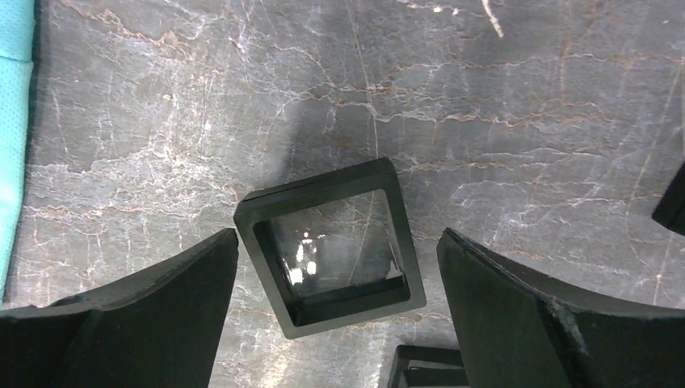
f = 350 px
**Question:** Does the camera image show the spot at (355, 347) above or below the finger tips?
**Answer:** Below

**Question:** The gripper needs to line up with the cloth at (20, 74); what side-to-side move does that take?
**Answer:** 12.2 cm left

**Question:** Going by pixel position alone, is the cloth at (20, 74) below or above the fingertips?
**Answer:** Above

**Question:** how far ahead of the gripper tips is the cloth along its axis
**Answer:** Approximately 3.9 cm

